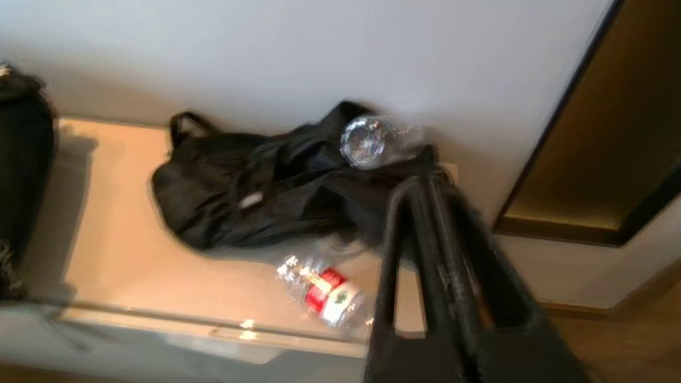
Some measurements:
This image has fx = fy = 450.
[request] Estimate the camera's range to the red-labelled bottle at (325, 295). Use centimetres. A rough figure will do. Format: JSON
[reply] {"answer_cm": 58}
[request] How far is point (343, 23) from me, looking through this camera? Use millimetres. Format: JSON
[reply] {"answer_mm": 587}
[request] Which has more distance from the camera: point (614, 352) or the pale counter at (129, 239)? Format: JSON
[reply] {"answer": "point (614, 352)"}
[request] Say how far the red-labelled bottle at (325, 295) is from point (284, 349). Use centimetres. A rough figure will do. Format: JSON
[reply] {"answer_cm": 10}
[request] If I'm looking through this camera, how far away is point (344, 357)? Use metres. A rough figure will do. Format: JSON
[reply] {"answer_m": 0.60}
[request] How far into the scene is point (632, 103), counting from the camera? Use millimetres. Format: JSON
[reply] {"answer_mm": 642}
